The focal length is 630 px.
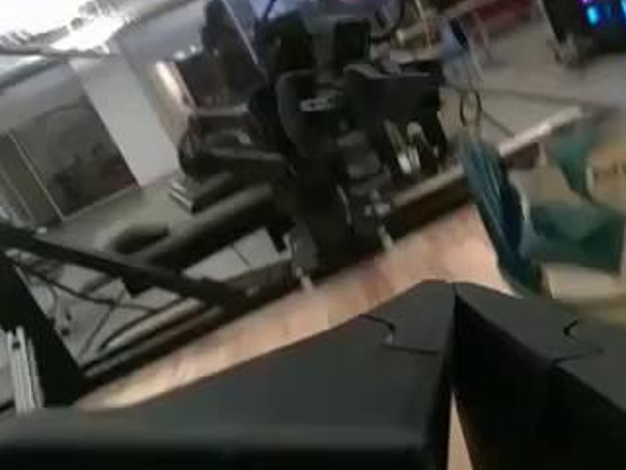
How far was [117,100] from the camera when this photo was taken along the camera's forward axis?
15.432 ft

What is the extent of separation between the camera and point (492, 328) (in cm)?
7.6

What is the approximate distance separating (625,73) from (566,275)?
434.4 centimetres

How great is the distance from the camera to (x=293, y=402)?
5.2cm

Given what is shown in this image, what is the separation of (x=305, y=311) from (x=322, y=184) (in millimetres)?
152

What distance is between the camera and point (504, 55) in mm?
5029

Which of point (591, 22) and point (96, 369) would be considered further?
point (591, 22)

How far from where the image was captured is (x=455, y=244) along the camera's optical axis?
2.187ft

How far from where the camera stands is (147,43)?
466.4 centimetres

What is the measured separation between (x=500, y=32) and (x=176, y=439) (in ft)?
17.837

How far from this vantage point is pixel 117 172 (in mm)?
4791

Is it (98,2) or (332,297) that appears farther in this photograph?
(98,2)

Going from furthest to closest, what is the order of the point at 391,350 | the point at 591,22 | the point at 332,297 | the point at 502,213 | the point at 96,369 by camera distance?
the point at 591,22 > the point at 96,369 > the point at 332,297 > the point at 502,213 > the point at 391,350

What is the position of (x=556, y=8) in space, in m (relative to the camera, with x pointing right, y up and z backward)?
(1.901, 1.765, -4.681)

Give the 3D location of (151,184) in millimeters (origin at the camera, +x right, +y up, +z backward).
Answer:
(-1169, 380, -4845)

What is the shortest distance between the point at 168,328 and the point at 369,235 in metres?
0.273

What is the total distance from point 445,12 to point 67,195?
125.61 inches

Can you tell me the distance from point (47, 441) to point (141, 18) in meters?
4.973

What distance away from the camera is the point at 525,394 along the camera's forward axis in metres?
0.068

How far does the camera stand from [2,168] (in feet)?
15.162

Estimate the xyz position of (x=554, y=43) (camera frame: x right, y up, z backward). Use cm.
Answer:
(196.3, 155.0, -488.9)

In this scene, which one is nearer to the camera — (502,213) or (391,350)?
(391,350)

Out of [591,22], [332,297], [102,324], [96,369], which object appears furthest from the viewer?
[591,22]
